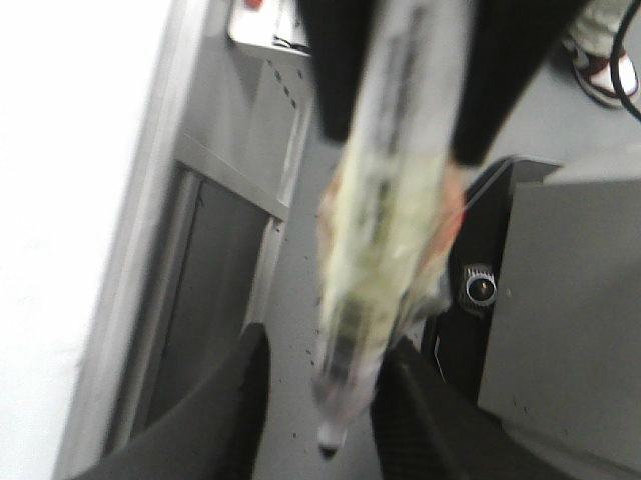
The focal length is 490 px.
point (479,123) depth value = 2.7 inches
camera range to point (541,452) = 28.3 inches
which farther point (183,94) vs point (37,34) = Point (183,94)
